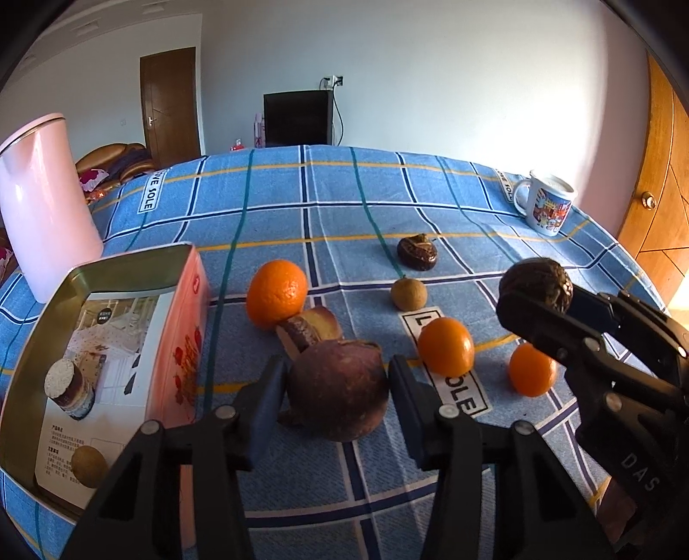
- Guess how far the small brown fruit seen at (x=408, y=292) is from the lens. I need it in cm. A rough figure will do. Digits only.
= 19
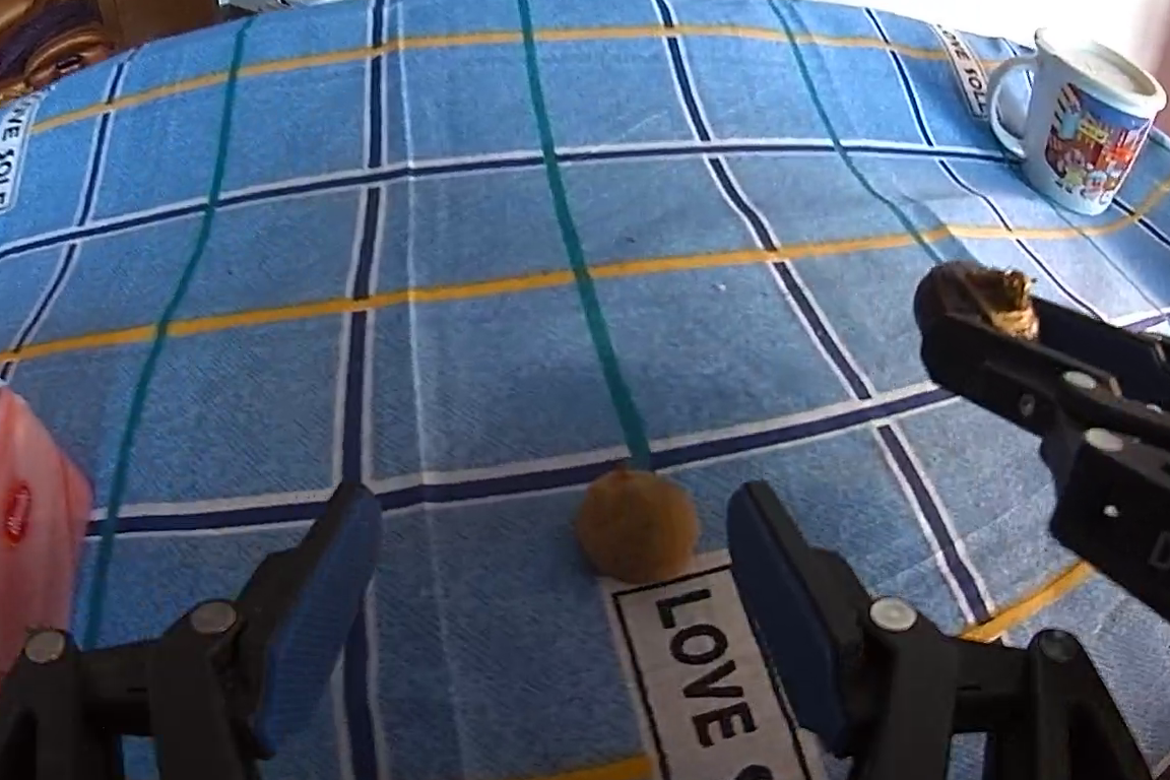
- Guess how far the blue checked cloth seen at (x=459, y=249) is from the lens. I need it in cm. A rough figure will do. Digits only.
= 23
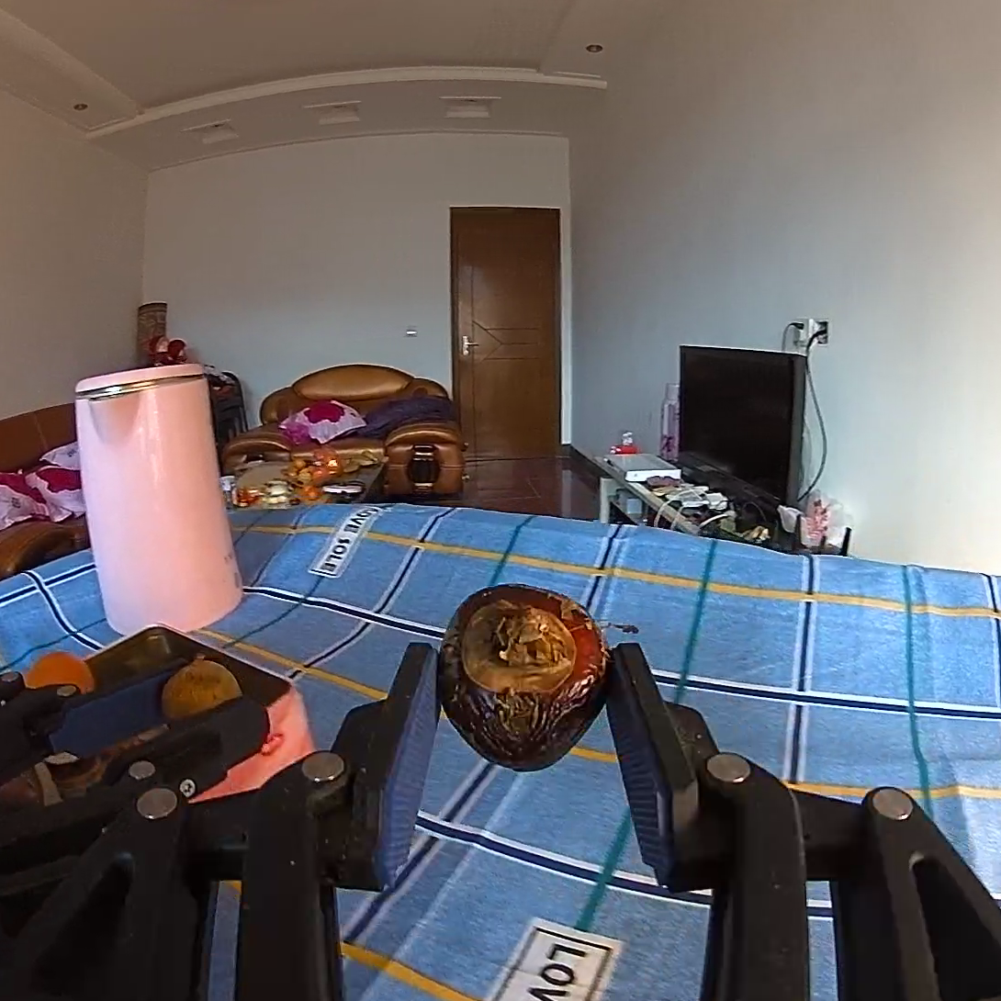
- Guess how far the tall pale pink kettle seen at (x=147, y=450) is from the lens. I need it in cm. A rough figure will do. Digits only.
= 36
